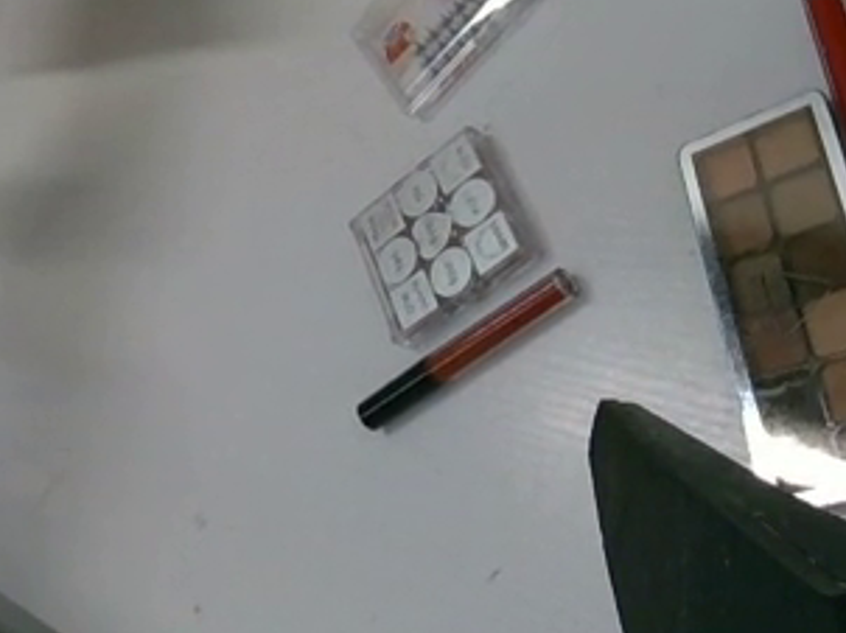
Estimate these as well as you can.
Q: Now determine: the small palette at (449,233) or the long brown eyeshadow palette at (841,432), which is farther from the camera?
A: Given the small palette at (449,233) and the long brown eyeshadow palette at (841,432), the farther one from the lens is the small palette.
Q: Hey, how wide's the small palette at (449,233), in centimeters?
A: The breadth of the small palette at (449,233) is about 7.2 cm.
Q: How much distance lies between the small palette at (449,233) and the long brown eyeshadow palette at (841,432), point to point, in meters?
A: The long brown eyeshadow palette at (841,432) lies at a distance from the small palette at (449,233) of about 0.169 m.
